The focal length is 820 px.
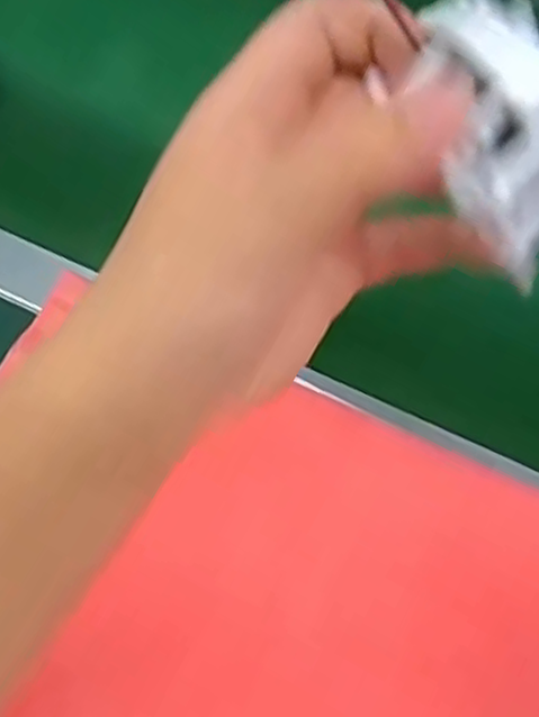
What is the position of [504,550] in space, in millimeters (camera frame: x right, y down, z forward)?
(111, 91, 382)

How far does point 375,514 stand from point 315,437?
0.047 meters

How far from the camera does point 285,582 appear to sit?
38.2 centimetres

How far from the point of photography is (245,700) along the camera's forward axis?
0.363m

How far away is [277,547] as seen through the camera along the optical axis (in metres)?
0.386

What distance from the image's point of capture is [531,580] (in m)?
0.374

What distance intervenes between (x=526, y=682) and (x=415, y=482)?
10.1 cm

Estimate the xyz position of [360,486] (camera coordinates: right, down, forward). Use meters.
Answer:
(0.045, 0.063, 0.397)

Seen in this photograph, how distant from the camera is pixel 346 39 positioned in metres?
0.208

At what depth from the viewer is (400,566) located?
15.34 inches

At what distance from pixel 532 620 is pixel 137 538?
0.601 feet

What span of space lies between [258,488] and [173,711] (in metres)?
0.104

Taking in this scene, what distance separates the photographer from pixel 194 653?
36.5cm

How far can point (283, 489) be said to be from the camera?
39.4cm

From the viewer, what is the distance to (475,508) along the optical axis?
0.391 m

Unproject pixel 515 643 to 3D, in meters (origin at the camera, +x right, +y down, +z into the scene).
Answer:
(0.112, 0.130, 0.367)
